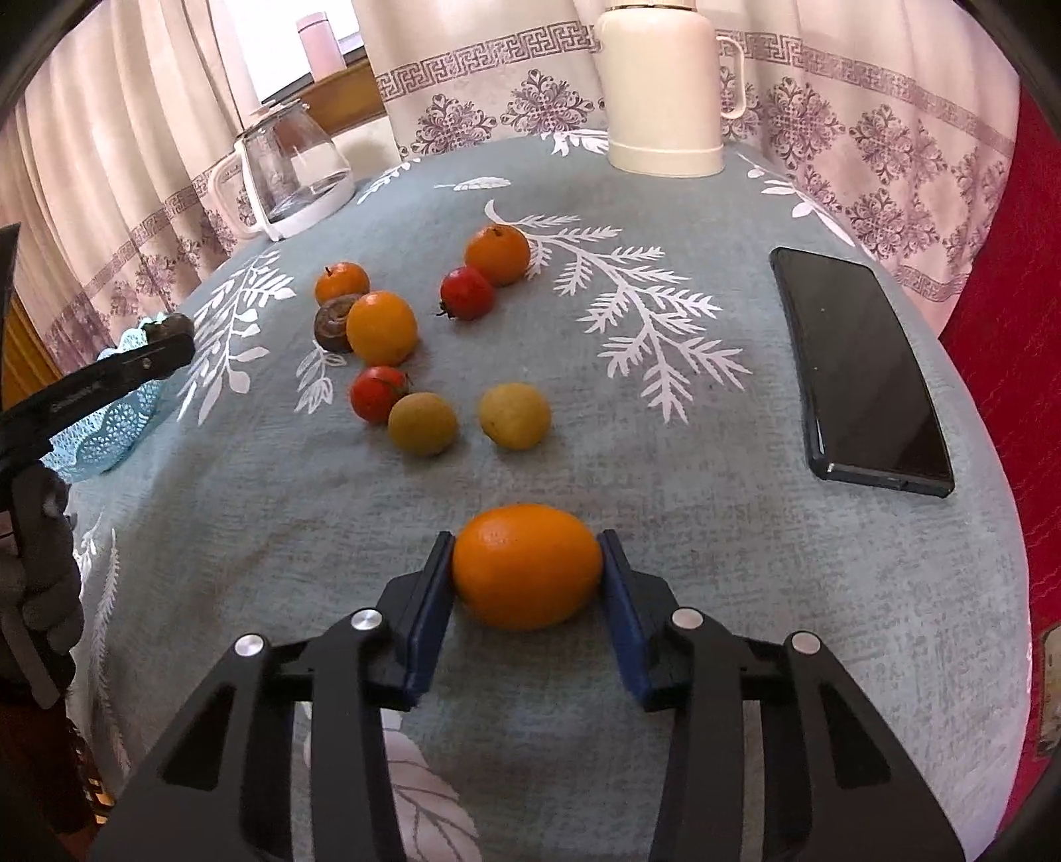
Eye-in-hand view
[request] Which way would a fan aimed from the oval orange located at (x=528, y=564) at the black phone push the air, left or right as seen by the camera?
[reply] right
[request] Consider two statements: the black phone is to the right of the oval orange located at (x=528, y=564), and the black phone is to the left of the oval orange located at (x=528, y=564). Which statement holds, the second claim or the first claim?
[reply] the first claim
